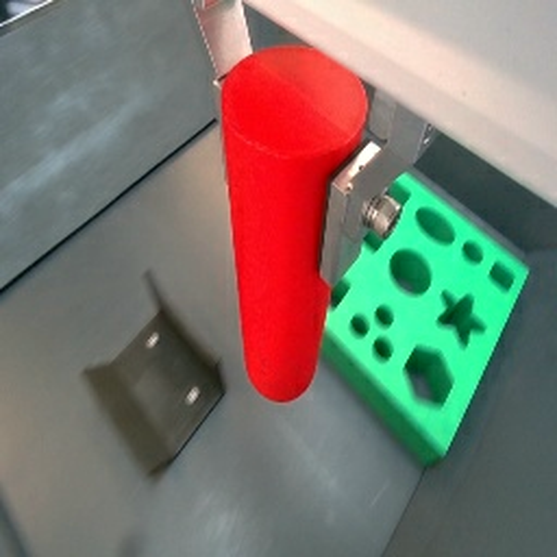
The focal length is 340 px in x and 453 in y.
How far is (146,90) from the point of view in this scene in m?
0.537

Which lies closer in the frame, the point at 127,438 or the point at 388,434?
the point at 127,438

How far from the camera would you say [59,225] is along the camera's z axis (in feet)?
1.568

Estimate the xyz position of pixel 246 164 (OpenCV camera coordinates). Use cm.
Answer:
(-0.9, -2.9, 11.5)

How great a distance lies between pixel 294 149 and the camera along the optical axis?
0.358ft

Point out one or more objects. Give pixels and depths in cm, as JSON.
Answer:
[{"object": "board", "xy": [434, 307], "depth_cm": 40.2}]

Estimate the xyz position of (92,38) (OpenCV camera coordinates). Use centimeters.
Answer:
(-26.6, -26.7, 49.7)

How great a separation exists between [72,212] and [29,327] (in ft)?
0.437

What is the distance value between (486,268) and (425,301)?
0.096 m

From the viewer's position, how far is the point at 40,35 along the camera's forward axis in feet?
1.522

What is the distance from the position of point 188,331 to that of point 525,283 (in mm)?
446

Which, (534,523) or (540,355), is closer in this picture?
(534,523)

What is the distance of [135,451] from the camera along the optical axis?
341 mm

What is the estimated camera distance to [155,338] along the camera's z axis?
0.423 meters

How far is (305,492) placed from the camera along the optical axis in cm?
36.2

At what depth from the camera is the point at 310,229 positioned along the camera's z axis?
0.128m

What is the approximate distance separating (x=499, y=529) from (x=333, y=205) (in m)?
0.310

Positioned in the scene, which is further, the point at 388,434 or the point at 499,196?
the point at 499,196
